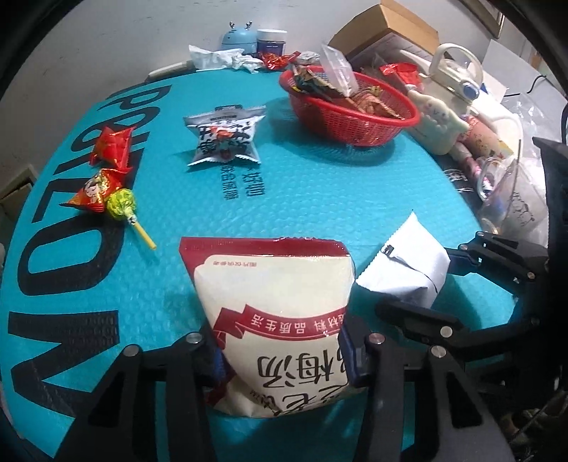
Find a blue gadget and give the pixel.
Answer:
[239,37]

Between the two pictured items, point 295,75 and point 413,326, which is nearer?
point 413,326

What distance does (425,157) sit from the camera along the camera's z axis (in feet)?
0.797

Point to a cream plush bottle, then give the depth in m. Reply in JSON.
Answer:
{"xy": [440, 128], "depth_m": 0.216}

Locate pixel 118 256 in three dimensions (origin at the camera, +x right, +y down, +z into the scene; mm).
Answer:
(-127, 13, 134)

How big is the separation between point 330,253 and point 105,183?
198 mm

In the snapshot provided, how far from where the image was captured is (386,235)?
171mm

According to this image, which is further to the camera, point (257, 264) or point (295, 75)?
point (295, 75)

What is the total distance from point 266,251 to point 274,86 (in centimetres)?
35.5

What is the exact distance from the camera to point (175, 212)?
0.160m

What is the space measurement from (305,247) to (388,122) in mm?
165

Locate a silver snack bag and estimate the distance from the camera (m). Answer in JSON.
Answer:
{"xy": [223, 139], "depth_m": 0.169}

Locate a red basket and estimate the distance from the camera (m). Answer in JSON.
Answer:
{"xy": [347, 113], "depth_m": 0.169}

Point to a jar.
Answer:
(271, 38)

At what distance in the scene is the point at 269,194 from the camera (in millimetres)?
178

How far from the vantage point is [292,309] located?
77mm

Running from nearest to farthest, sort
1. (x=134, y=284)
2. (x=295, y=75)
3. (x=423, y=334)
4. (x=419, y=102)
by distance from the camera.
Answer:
(x=423, y=334), (x=134, y=284), (x=295, y=75), (x=419, y=102)

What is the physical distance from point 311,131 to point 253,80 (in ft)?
0.690

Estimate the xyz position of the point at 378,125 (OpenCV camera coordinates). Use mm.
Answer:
(96, -115, 180)

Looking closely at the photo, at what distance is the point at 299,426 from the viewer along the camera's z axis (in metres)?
0.092

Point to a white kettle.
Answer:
[458,71]

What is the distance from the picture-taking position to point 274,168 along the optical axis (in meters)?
0.196

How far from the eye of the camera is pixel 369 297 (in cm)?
14.1
